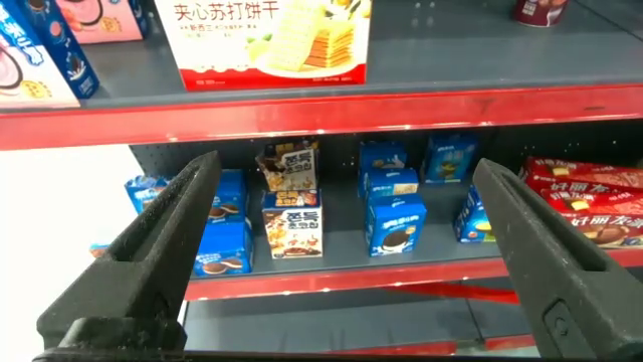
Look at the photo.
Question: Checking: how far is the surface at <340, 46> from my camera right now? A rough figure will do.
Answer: ~329mm

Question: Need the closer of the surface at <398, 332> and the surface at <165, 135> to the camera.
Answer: the surface at <165, 135>

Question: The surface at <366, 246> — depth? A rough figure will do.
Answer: ~703mm

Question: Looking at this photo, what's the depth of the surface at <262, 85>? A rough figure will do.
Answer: ~360mm

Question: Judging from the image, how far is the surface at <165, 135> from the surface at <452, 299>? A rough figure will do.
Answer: ~938mm

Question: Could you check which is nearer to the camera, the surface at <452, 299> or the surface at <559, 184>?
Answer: the surface at <559, 184>

